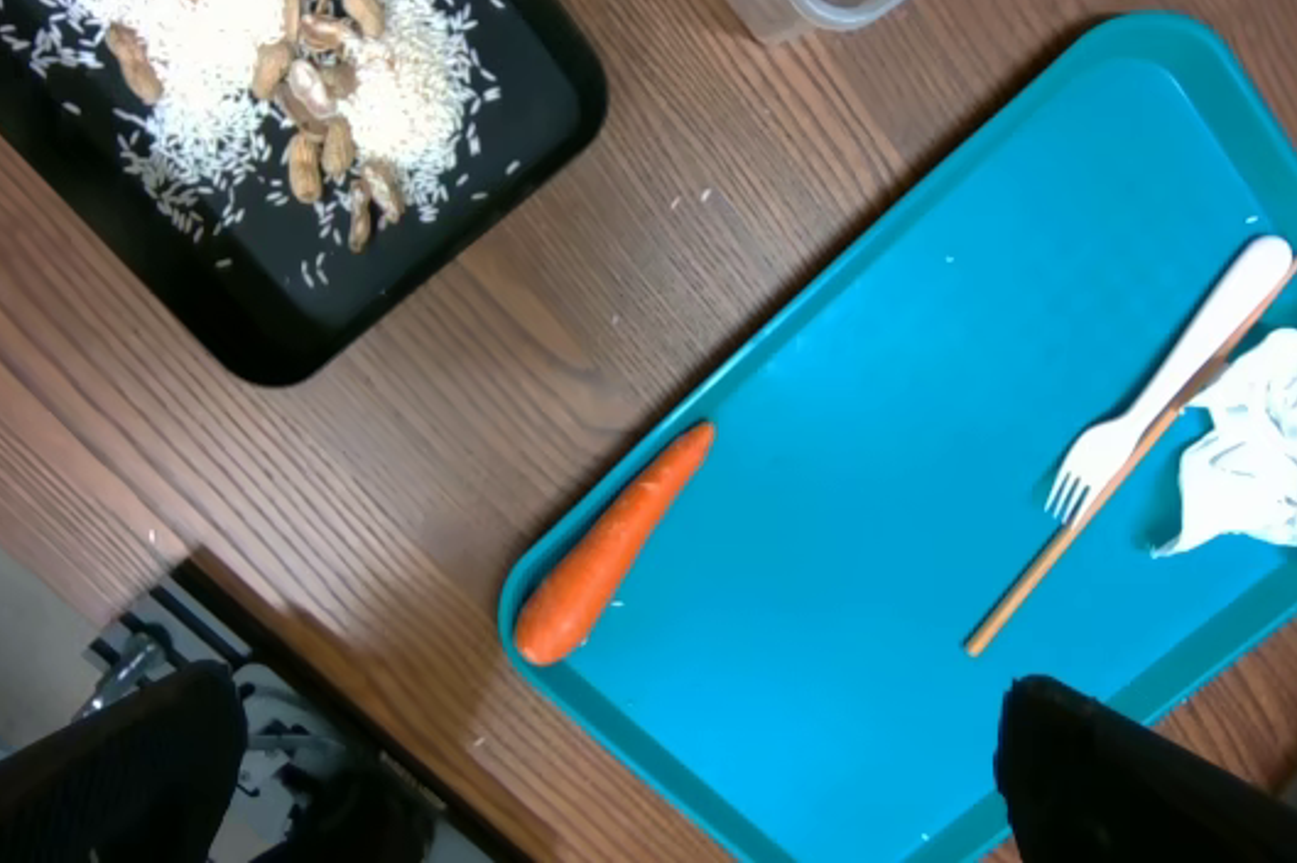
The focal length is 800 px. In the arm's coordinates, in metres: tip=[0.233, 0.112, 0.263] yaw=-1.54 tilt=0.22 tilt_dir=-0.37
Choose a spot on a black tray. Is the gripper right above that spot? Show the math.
Black tray: pixel (268, 319)
Going straight down, the gripper lands at: (570, 346)
Error right in the image ~ -0.130 m
Error up in the image ~ 0.012 m
Image right, in the arm's axes = (cos(yaw), sin(yaw)) = (cos(-1.54), sin(-1.54)) = (0.031, -1.000)
Image up, in the arm's axes = (-sin(yaw), cos(yaw)) = (1.000, 0.031)
Move = error right * image right + error up * image up = -0.130 * (0.031, -1.000) + 0.012 * (1.000, 0.031) = (0.008, 0.130) m
Target = tip + move = (0.233, 0.112) + (0.008, 0.130) = (0.241, 0.242) m
Distance to move = sqrt(0.008**2 + 0.130**2) = 0.130 m
Lined up (within 0.02 m)? 0.130 >= 0.02, so no
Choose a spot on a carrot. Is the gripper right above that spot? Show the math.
Carrot: pixel (574, 594)
Going straight down, the gripper lands at: (570, 346)
Error right in the image ~ 0.002 m
Error up in the image ~ -0.108 m
Image right, in the arm's axes = (cos(yaw), sin(yaw)) = (cos(-1.54), sin(-1.54)) = (0.031, -1.000)
Image up, in the arm's axes = (-sin(yaw), cos(yaw)) = (1.000, 0.031)
Move = error right * image right + error up * image up = 0.002 * (0.031, -1.000) + (-0.108) * (1.000, 0.031) = (-0.108, -0.005) m
Target = tip + move = (0.233, 0.112) + (-0.108, -0.005) = (0.125, 0.107) m
Distance to move = sqrt((-0.108)**2 + (-0.005)**2) = 0.108 m
Lined up (within 0.02 m)? 0.108 >= 0.02, so no
